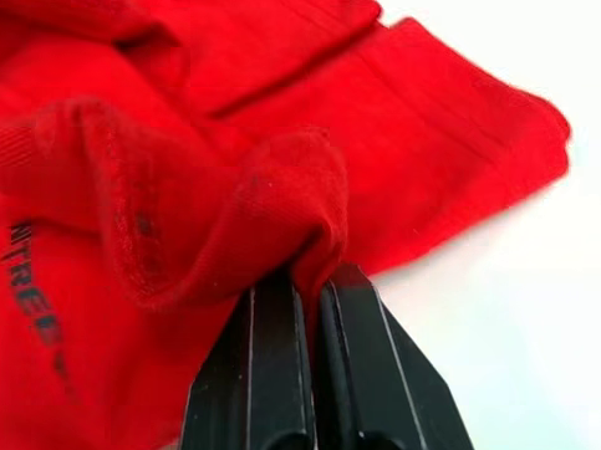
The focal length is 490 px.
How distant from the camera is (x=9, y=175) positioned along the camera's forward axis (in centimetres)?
9.9

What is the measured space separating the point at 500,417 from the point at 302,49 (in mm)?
115

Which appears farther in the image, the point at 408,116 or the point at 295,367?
the point at 408,116

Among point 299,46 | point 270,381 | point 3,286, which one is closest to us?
point 270,381

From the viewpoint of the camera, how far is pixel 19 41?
0.15 m

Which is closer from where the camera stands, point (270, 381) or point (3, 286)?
point (270, 381)

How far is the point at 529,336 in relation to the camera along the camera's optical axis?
0.11 m

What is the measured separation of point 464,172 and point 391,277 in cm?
3.2

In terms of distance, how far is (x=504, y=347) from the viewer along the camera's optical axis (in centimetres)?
10.8

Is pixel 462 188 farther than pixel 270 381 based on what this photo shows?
Yes

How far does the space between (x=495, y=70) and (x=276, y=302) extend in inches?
4.53

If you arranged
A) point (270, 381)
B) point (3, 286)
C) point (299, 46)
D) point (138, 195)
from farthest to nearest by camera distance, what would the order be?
point (299, 46)
point (3, 286)
point (138, 195)
point (270, 381)

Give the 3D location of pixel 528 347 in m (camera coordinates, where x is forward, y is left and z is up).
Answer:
(0.107, -0.049, -0.026)

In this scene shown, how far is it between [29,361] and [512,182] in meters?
0.12

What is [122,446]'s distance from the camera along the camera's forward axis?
9.8cm

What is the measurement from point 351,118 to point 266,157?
6.0 centimetres

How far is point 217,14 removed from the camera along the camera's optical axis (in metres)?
0.17

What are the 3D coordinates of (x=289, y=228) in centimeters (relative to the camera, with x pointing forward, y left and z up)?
(7.2, 0.2, -0.1)

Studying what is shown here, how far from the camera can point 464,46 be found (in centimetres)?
15.8

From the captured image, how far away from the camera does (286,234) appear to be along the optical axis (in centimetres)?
7.3

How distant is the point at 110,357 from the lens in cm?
10.0

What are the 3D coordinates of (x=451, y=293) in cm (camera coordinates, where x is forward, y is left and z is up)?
(11.3, -3.4, -1.6)

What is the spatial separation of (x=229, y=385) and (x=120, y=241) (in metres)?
0.04
